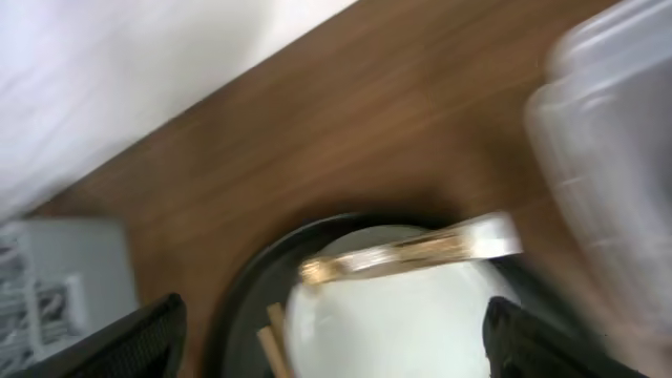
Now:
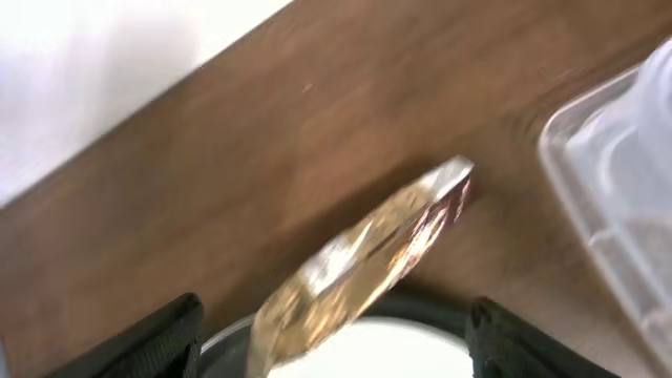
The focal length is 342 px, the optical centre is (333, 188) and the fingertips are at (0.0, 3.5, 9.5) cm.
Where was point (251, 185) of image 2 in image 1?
[312, 136]
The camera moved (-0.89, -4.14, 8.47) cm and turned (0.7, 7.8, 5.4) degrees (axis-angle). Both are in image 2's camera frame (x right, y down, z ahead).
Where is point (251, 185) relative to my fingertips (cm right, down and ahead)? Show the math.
Match in image 1: (312, 136)
Lens distortion: small
With the camera's turn undone = (312, 136) rotated by (-0.7, -7.8, -5.4) degrees = (260, 144)
Parallax in y = 144 − 185 = -41 px
Pixels from centre = 144 − 188 = -44 px
Depth = (focal length × move down − pixels from centre × move ahead) ÷ parallax = (342 × (-4.14) − (-44) × 8.47) ÷ (-41) = (-1415.88 − (-372.68)) ÷ (-41) = -1043.2 ÷ (-41) = 25.4 cm
Right of the camera = (x − centre x) × depth ÷ focal length = (251 − 333) × 25.4 ÷ 342 = -6.1 cm
Down from the camera = (y − centre y) × depth ÷ focal length = (185 − 188) × 25.4 ÷ 342 = -0.2 cm
From the fingertips = (right, down, depth) − fingertips = (-6.1, -0.2, 25.4) − (0.0, 3.5, 9.5) = (-6.1, -3.7, 15.9) cm
Between the fingers? no
